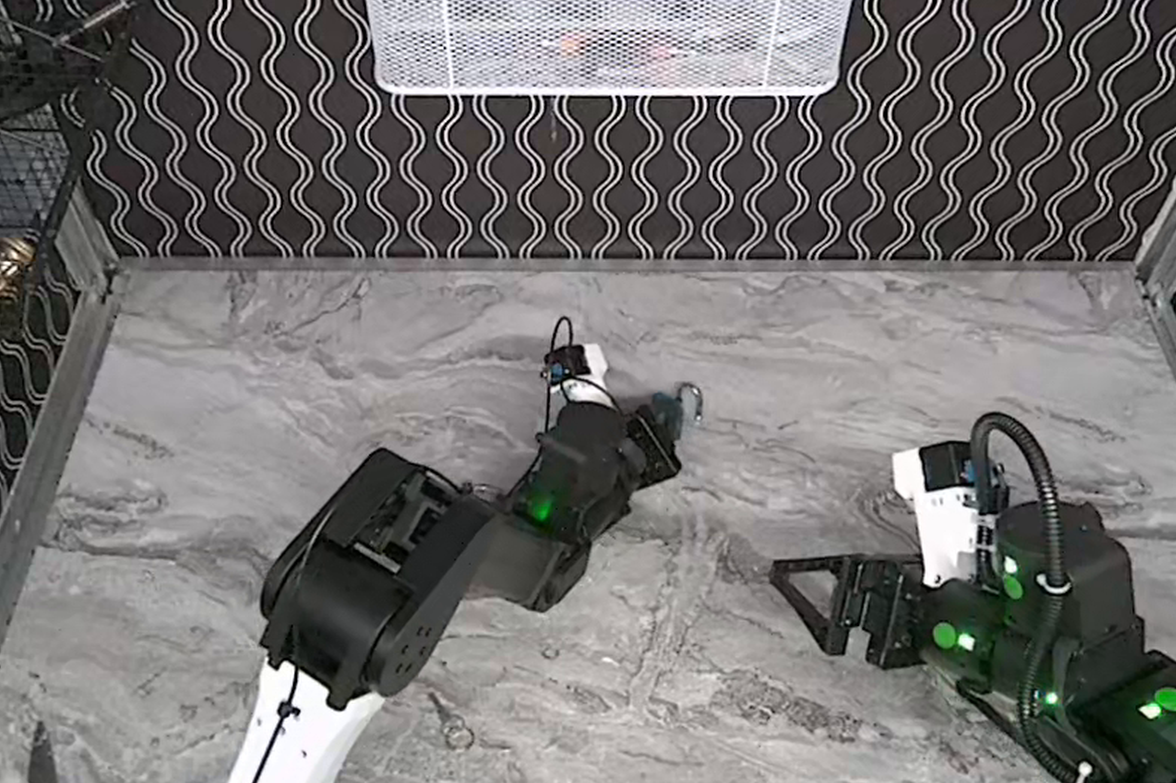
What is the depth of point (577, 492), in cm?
87.0
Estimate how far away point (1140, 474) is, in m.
1.05
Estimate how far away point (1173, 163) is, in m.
1.17
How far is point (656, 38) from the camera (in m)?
0.98
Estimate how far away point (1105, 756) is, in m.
0.58
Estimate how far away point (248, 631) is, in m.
0.96
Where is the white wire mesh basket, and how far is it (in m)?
(526, 6), 0.616 m
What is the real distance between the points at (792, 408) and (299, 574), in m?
0.62
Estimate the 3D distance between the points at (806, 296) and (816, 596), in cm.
37.2
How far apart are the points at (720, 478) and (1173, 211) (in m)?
0.59
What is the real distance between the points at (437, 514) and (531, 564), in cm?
14.2
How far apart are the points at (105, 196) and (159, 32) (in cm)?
22.5
